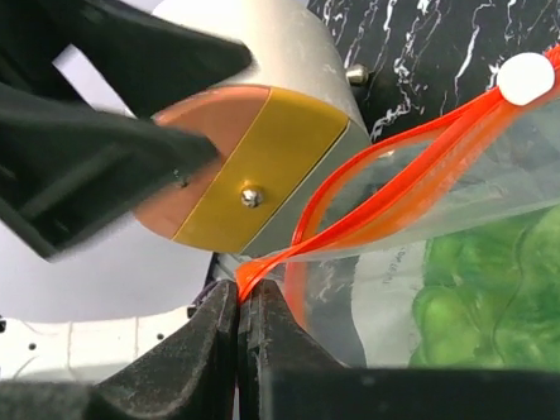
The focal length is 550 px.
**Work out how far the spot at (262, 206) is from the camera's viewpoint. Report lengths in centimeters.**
54.8 cm

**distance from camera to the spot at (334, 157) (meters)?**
0.509 m

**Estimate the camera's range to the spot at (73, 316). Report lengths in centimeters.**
81.0 cm

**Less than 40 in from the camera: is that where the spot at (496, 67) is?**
Yes

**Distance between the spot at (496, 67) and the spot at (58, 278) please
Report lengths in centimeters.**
63.2 cm

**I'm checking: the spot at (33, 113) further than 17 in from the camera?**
No

